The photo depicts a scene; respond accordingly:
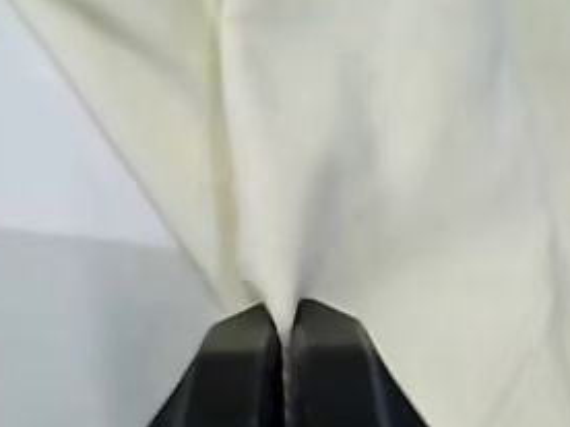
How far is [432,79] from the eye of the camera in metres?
0.132

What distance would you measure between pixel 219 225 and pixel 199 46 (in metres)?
0.029

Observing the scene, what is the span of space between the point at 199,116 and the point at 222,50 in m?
0.012

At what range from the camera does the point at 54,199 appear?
100mm

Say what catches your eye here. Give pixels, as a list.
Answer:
- fabric [498, 95]

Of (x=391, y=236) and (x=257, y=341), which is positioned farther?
(x=391, y=236)

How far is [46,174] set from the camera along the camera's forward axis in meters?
0.100

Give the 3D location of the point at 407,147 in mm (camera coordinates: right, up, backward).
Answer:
(24, 13, -122)

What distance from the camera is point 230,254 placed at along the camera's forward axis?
0.337 ft

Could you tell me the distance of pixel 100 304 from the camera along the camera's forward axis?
0.326 ft

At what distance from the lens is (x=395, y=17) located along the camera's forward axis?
130mm

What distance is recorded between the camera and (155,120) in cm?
10.5

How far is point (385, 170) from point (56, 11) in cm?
5.9

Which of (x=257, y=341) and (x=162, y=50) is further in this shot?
(x=162, y=50)

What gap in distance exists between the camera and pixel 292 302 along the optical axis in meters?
0.099

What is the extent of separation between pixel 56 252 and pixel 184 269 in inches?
0.75

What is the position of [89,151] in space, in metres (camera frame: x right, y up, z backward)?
(-0.030, 0.009, -0.102)
